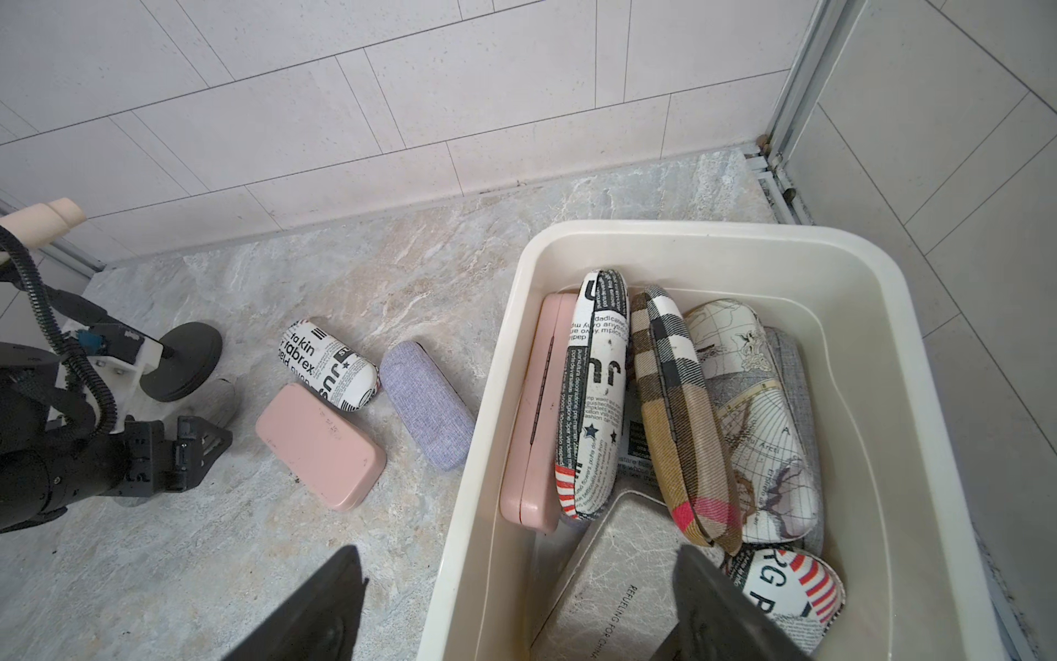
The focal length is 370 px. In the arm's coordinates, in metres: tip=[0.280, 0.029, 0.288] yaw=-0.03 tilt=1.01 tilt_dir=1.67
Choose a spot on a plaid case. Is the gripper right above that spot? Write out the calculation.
Plaid case: pixel (688, 450)
Where the gripper would land: (566, 580)
Offset right in the image ≈ 0.074 m
Offset up in the image ≈ 0.054 m
Image right, in the arm's axes = (cos(yaw), sin(yaw)) = (cos(-0.03), sin(-0.03)) = (1.000, -0.030)
Image up, in the arm's axes = (-sin(yaw), cos(yaw)) = (0.030, 1.000)
Move = offset right · image right + offset up · image up = 0.074 · (1.000, -0.030) + 0.054 · (0.030, 1.000) = (0.076, 0.052) m
Goal = tip + move = (0.280, 0.029) + (0.076, 0.052) = (0.356, 0.081) m
Length of the move = √(0.076² + 0.052²) = 0.092 m
Lined up (within 0.02 m)? 0.092 ≥ 0.02, so no
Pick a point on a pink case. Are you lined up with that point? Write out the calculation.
Pink case: pixel (328, 453)
Where the gripper would land: (566, 580)
Offset right in the image ≈ -0.252 m
Offset up in the image ≈ 0.109 m
Image right, in the arm's axes = (cos(yaw), sin(yaw)) = (cos(-0.03), sin(-0.03)) = (1.000, -0.030)
Image up, in the arm's axes = (-sin(yaw), cos(yaw)) = (0.030, 1.000)
Move = offset right · image right + offset up · image up = -0.252 · (1.000, -0.030) + 0.109 · (0.030, 1.000) = (-0.249, 0.117) m
Goal = tip + move = (0.280, 0.029) + (-0.249, 0.117) = (0.031, 0.146) m
Length of the move = √((-0.249)² + 0.117²) = 0.275 m
Lined up (within 0.02 m)? 0.275 ≥ 0.02, so no
